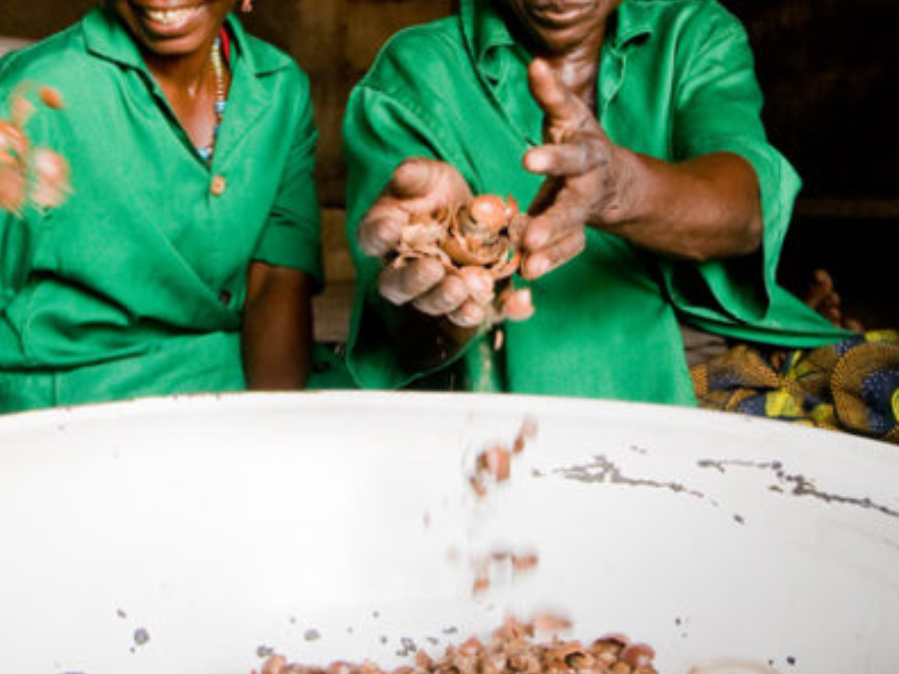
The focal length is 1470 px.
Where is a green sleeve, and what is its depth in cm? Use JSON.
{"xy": [743, 135], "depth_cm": 178.9}
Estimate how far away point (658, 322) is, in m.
1.880
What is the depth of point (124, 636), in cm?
136.6
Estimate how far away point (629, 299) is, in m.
1.878
